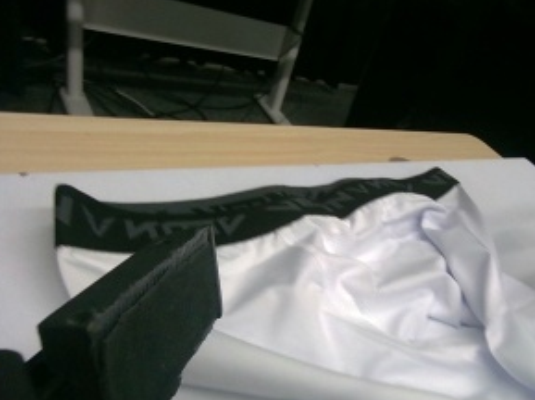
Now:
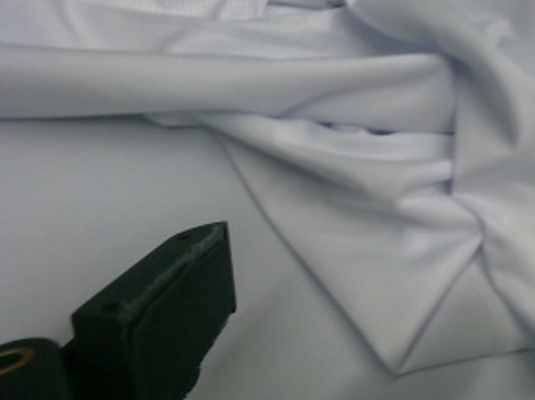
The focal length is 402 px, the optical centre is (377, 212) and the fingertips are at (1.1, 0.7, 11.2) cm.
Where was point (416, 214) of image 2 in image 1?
out of view
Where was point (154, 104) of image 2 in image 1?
out of view
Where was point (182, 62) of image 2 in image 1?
[406, 395]
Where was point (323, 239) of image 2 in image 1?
out of view
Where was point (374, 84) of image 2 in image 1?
out of view
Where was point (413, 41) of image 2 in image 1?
[533, 390]
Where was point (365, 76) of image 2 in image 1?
out of view
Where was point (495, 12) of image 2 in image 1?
out of view
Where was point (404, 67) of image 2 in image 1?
out of view
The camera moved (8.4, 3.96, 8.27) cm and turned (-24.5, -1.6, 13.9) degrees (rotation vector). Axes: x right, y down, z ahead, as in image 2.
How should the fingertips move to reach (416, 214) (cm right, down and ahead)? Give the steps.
Same point in image 1: out of view, so can't triangulate
Estimated depth: about 12.9 cm
Right of the camera = (x - centre x) * depth / focal length = (416 - 377) * 12.9 / 402 = 1.3 cm
Down from the camera = (y - centre y) * depth / focal length = (214 - 212) * 12.9 / 402 = 0.1 cm
From the fingertips = (right, down, depth) - fingertips = (1.3, 0.1, 12.9) - (1.1, 0.7, 11.2) = (0.2, -0.6, 1.7) cm
Is that point where the fingertips would close? no
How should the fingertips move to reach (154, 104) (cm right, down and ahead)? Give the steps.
Same point in image 1: out of view, so can't triangulate
Estimated depth: about 12.1 cm
Right of the camera = (x - centre x) * depth / focal length = (154 - 377) * 12.1 / 402 = -6.7 cm
Down from the camera = (y - centre y) * depth / focal length = (104 - 212) * 12.1 / 402 = -3.3 cm
From the fingertips = (right, down, depth) - fingertips = (-6.7, -3.3, 12.1) - (1.1, 0.7, 11.2) = (-7.8, -4.0, 0.9) cm
Is that point where the fingertips would close? no
